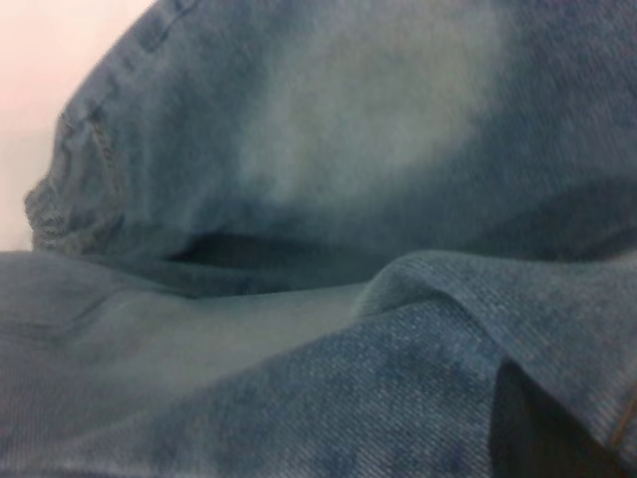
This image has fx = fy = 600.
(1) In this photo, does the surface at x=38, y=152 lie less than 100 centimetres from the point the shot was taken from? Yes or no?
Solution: Yes
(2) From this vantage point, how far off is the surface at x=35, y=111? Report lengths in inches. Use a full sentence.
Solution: In camera coordinates, the surface at x=35, y=111 has a depth of 19.0 inches.
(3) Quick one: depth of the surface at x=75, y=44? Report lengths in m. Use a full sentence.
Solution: Seen from the camera, the surface at x=75, y=44 lies at a depth of 0.439 metres.
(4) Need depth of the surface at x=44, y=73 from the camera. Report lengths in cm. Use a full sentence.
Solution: The camera is separated from the surface at x=44, y=73 by 46.7 centimetres.
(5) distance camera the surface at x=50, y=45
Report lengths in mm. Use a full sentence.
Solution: In camera coordinates, the surface at x=50, y=45 has a depth of 457 millimetres.
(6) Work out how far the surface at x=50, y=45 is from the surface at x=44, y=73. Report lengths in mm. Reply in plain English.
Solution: Straight-line distance, the surface at x=50, y=45 to the surface at x=44, y=73: 22 millimetres.
